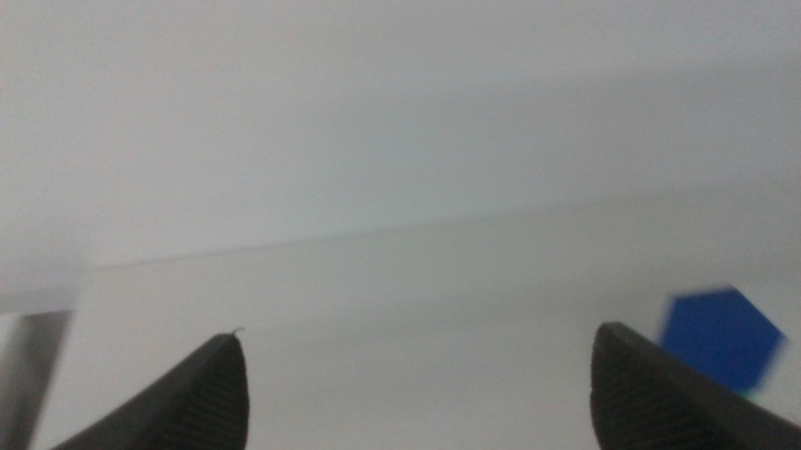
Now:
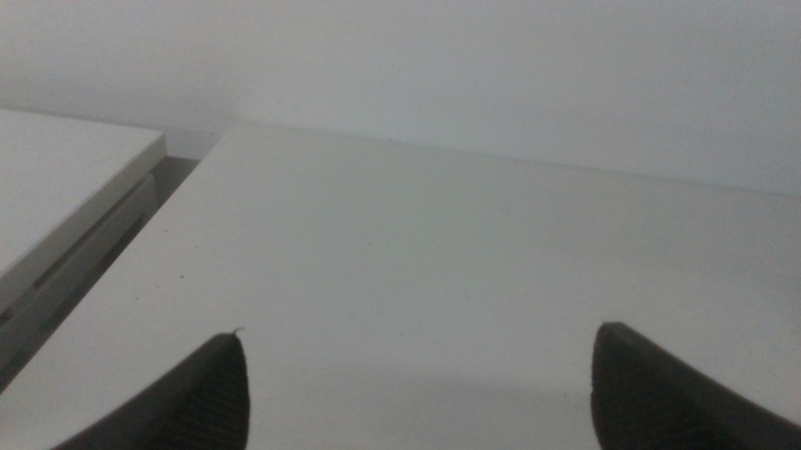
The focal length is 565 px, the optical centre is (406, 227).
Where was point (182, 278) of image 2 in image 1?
out of view
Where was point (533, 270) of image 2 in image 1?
[401, 366]
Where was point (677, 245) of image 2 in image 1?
[513, 295]
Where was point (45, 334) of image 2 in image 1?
out of view
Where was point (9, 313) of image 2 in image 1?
out of view
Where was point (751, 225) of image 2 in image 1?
[569, 251]
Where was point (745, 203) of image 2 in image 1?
[564, 226]
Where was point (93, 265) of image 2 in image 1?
out of view
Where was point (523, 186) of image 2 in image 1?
[383, 268]
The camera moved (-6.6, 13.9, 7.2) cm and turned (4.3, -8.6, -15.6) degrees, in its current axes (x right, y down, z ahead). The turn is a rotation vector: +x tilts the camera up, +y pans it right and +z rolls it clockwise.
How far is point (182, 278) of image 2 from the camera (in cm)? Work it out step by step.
Same point in image 1: out of view, so can't triangulate
Depth by eye ≈ 38.6 cm
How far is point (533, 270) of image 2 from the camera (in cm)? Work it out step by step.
Same point in image 1: (401, 366)
Lens distortion: small
Without the rotation = (401, 366) rotated by (-4.3, 8.6, 15.6) degrees = (442, 417)
Shift in y = 417 - 270 = 147 px
Pixels from centre = 417 - 227 = 190 px
Depth = (focal length · move down - pixels from centre · move ahead) / shift = (565 · 13.9 - 190 · 7.2) / 147 = (7853.5 - 1368) / 147 = 6485.5 / 147 = 44.1 cm
